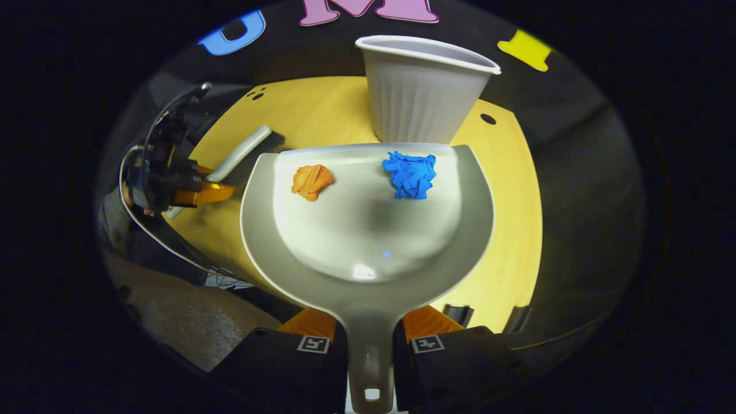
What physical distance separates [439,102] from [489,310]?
37.5cm

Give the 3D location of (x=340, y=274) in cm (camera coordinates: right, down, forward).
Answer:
(-2.5, 6.1, 14.7)

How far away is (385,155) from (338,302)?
15.0 cm

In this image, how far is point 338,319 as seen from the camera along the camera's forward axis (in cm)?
9.2

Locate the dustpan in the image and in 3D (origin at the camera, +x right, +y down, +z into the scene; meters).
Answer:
(368, 270), at (-0.001, 0.057, 0.149)

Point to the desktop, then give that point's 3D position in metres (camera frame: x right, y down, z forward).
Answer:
(512, 230), at (0.276, 0.041, 0.275)

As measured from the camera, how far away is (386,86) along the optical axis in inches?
7.13

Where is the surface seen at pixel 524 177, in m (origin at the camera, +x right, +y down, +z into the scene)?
(0.364, -0.089, 0.309)

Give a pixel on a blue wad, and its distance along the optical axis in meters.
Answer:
[410, 174], 0.161 meters

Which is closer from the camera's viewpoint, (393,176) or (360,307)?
(360,307)

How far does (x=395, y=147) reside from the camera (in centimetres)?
16.8

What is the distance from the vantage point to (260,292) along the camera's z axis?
0.271m

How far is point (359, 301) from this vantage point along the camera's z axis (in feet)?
0.372

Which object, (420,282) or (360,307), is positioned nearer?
(360,307)

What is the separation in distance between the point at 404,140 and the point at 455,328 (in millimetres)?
304

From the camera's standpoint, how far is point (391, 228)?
0.526ft

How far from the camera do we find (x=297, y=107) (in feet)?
1.426

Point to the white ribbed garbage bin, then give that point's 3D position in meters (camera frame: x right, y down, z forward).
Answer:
(422, 95), at (0.063, -0.153, 0.167)

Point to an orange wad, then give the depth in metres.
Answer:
(311,180), 0.164 metres

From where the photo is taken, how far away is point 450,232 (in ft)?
0.499

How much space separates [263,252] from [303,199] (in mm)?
70

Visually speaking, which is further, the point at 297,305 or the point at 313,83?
the point at 313,83
